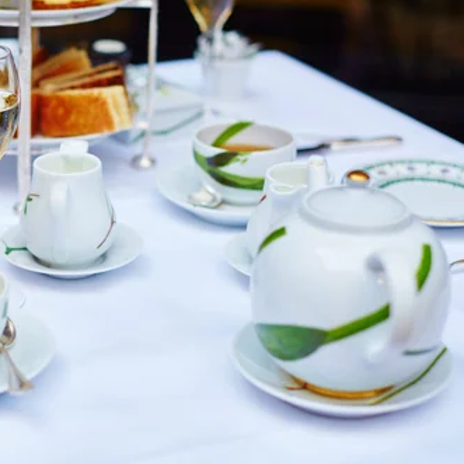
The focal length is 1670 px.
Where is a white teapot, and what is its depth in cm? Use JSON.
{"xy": [349, 293], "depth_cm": 108.0}
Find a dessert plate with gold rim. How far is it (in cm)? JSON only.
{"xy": [13, 14], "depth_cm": 151.7}
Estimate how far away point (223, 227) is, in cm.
146.6
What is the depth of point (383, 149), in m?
1.68
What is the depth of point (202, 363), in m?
1.22
